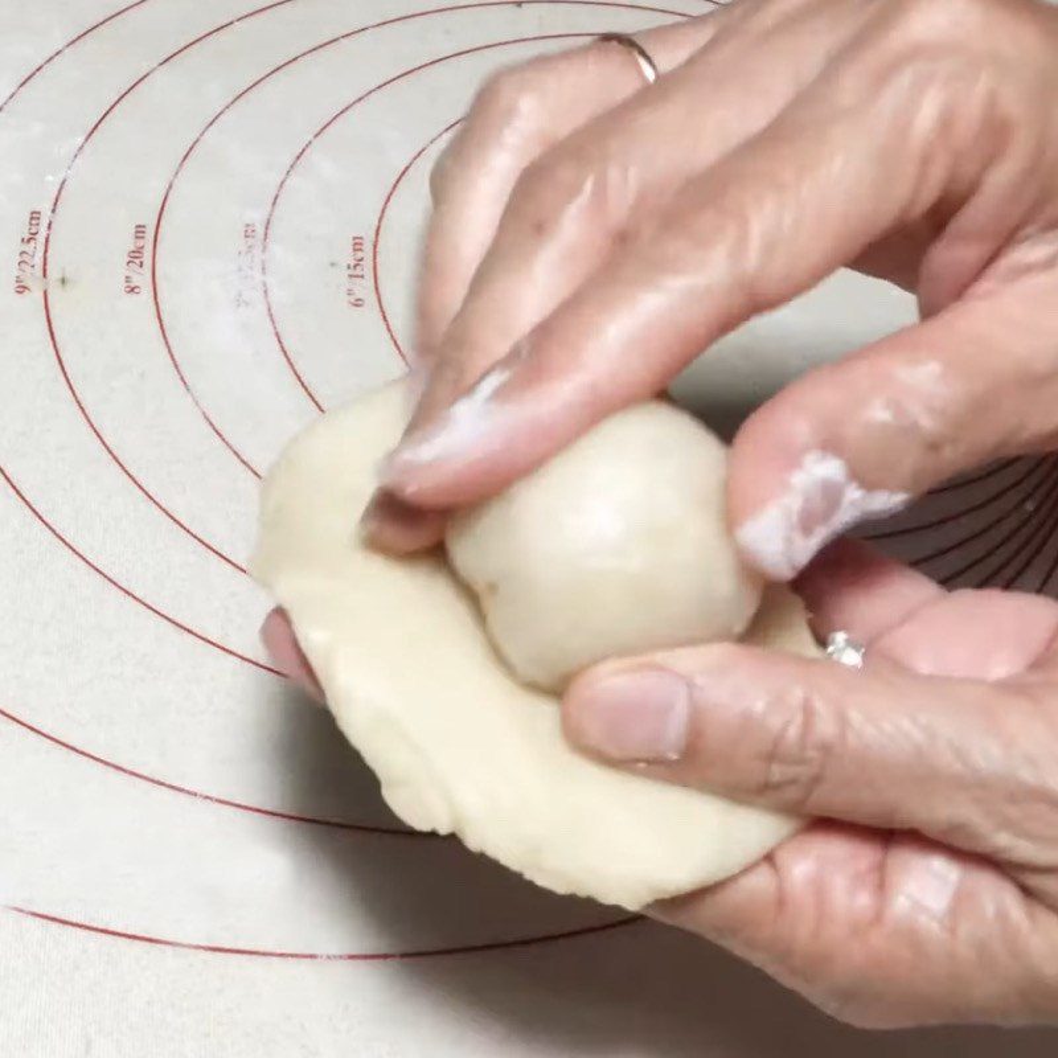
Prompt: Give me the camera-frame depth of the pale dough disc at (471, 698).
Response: approx. 32.0 cm

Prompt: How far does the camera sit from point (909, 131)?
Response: approx. 32.7 cm

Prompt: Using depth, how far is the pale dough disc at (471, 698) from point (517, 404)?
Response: approx. 4.8 cm

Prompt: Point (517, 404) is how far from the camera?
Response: approx. 30.5 cm

